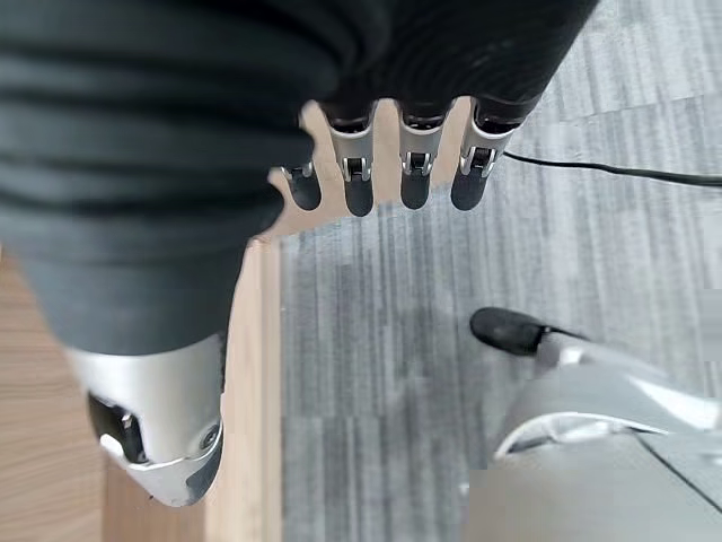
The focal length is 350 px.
[INFO] estimated depth of the surface at <474, 398> (centimetres): 58.5
[INFO] d(the surface at <329, 395>, the surface at <141, 366>) (centimetres): 63.2
[INFO] the surface at <490, 343> depth (from camera) (centimetres): 57.3
[INFO] distance between the surface at <520, 200> and the surface at <490, 343> (centimetres): 24.7
[INFO] depth of the surface at <329, 395> (centimetres): 66.4
[INFO] the surface at <299, 119> to the surface at <474, 398> straight line (centimetres): 60.6
[INFO] depth of the surface at <141, 366> (centimetres): 6.0
[INFO] the surface at <299, 119>-the surface at <612, 481> closer to camera: surface at <299, 119>
